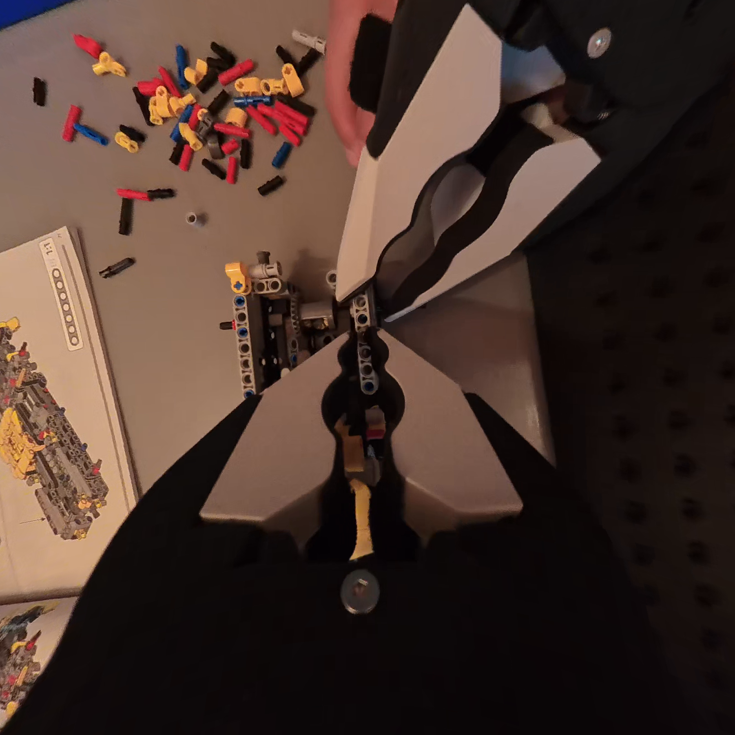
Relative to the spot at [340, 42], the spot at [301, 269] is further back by 9.0 cm.
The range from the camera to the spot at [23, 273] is 23.8 cm.
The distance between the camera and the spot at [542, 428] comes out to 18.7 cm.
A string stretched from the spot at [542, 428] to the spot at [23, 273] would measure 36.6 cm.
